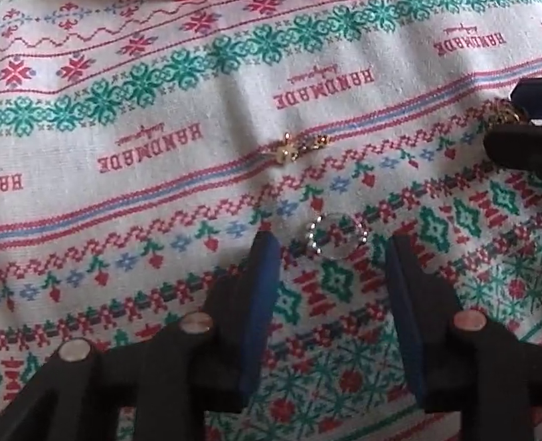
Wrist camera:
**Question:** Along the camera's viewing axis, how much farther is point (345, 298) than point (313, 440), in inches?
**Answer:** My estimate is 0.8 inches.

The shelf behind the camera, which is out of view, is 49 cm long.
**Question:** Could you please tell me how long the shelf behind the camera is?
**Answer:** The shelf behind the camera is 49 cm long.

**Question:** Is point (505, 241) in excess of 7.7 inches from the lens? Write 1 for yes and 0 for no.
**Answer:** 0

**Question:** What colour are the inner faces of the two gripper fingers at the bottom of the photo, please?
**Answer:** Dark blue

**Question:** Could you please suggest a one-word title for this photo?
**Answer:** Jewellery

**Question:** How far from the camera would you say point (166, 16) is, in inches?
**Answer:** Its depth is about 6.2 inches.

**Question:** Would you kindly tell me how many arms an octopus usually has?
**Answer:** An octopus usually has eight arms.

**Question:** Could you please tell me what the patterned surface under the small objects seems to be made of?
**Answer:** It seems to be made of woven fabric.

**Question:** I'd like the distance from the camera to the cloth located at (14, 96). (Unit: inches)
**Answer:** Roughly 5.3 inches from the viewpoint.

